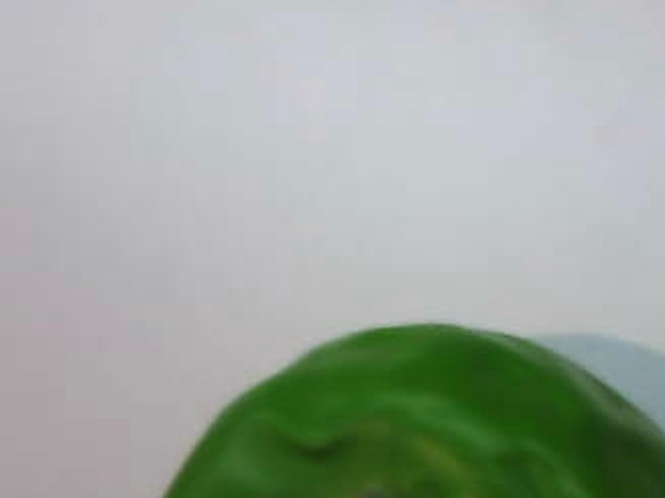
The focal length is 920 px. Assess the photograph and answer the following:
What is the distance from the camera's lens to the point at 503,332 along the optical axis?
0.578 ft

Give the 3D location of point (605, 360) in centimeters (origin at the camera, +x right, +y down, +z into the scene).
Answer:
(5.0, 2.1, 16.9)

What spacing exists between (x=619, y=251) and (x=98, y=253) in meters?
0.12

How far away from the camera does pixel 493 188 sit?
0.19 meters

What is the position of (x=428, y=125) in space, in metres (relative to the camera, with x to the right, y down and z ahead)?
(0.020, -0.027, 0.196)

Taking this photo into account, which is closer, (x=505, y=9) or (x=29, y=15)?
(x=505, y=9)

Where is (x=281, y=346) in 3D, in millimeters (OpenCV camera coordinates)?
(-10, 20, 193)

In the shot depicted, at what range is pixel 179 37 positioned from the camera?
0.747ft

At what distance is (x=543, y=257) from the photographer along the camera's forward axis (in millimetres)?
178

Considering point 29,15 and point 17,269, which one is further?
point 29,15

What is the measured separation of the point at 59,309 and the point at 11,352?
0.01 meters

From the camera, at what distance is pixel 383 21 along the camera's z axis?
0.21 meters

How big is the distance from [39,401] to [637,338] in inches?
4.98

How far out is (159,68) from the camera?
227 millimetres

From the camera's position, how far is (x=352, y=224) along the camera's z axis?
0.20 metres

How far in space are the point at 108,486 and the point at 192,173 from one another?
0.07m

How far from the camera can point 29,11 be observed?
0.814ft

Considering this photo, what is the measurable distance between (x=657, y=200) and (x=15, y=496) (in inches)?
5.69

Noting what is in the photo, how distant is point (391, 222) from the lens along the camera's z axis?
19.3 centimetres

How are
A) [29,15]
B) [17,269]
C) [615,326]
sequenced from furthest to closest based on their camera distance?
[29,15] → [17,269] → [615,326]

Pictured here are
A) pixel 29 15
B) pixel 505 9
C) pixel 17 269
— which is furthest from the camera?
pixel 29 15

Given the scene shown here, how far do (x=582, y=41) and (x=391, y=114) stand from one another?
44mm

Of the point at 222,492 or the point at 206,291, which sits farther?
the point at 206,291
